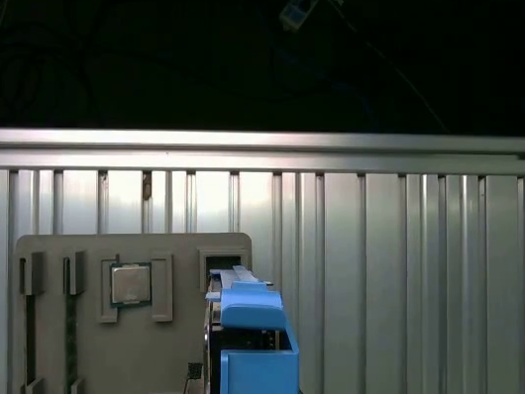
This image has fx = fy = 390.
Determine whether the disk or the square processor chip is closer to the camera. The disk is the nearer one.
How far does the grey holder tray @ (52,328) sit from the disk @ (247,367)? [centimetres] No need to be exact. About 29 cm.
Would the square processor chip make it through a 2 cm-wide passage? no
